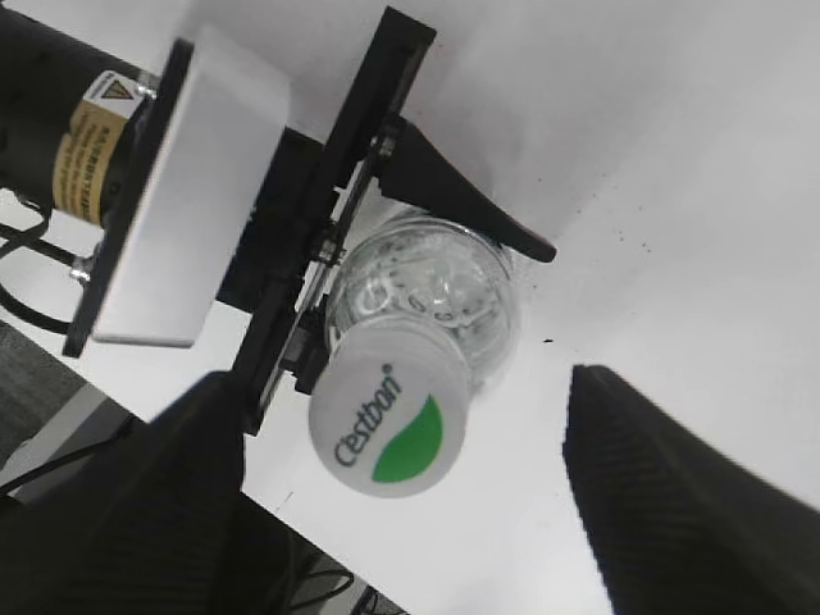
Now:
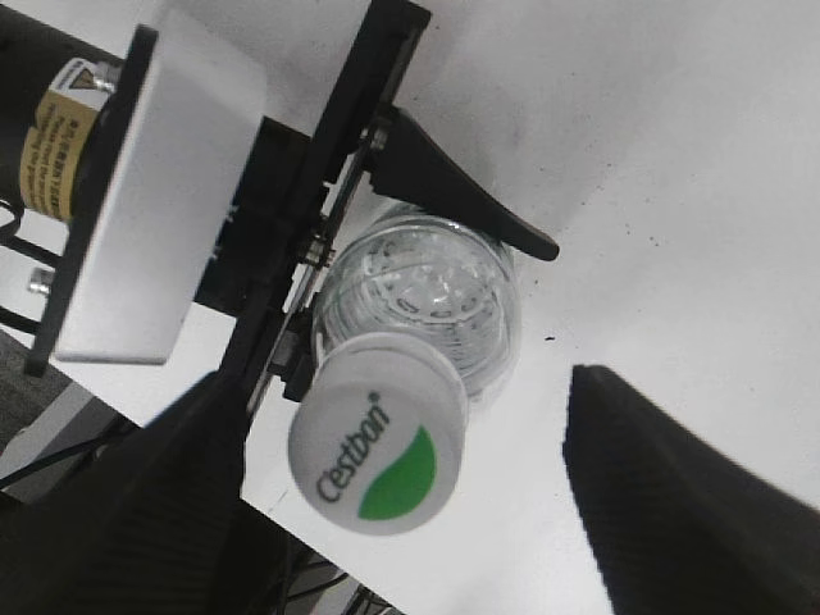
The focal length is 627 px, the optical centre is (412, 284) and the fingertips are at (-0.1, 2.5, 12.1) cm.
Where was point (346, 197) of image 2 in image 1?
[355, 202]
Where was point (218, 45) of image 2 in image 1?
[249, 57]
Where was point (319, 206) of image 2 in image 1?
[330, 211]
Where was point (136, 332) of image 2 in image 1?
[168, 316]
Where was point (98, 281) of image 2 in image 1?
[134, 269]
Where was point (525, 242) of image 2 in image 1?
[525, 244]
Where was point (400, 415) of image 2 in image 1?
[411, 385]
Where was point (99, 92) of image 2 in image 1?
[129, 102]
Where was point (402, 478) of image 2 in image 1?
[412, 442]
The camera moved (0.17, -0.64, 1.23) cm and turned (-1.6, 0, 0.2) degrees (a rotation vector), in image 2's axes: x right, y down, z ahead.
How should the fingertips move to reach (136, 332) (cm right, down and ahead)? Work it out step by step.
In image 1: (168, 316)
Lens distortion: small
Without the rotation = (168, 316) rotated by (1.6, 0, -0.2) degrees = (168, 299)
Shift in y = 299 - 332 = -33 px
Pixels from centre = 299 - 284 = 15 px
Depth = (focal length * move down - pixels from centre * move ahead) / shift = (627 * (-0.64) - 15 * 1.23) / (-33) = (-401.28 - 18.45) / (-33) = -419.73 / (-33) = 12.7 cm
Right of the camera = (x - centre x) * depth / focal length = (136 - 412) * 12.7 / 627 = -5.6 cm
Down from the camera = (y - centre y) * depth / focal length = (332 - 284) * 12.7 / 627 = 1.0 cm
Offset = (right, down, depth) - fingertips = (-5.6, 1.0, 12.7) - (-0.1, 2.5, 12.1) = (-5.5, -1.5, 0.6) cm
Between the fingers? no
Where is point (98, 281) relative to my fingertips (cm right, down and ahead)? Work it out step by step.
In image 1: (134, 269)
Lens distortion: small
Without the rotation = (134, 269) rotated by (1.6, 0, -0.2) degrees = (134, 252)
Shift in x = 134 - 98 = 36 px
Pixels from centre = 134 - 412 = -278 px
Depth = (focal length * move right - pixels from centre * move ahead) / shift = (627 * 0.17 - (-278) * 1.23) / 36 = (106.59 - (-341.94)) / 36 = 448.53 / 36 = 12.5 cm
Right of the camera = (x - centre x) * depth / focal length = (98 - 412) * 12.5 / 627 = -6.3 cm
Down from the camera = (y - centre y) * depth / focal length = (281 - 284) * 12.5 / 627 = -0.1 cm
Offset = (right, down, depth) - fingertips = (-6.3, -0.1, 12.5) - (-0.1, 2.5, 12.1) = (-6.2, -2.6, 0.4) cm
Between the fingers? no
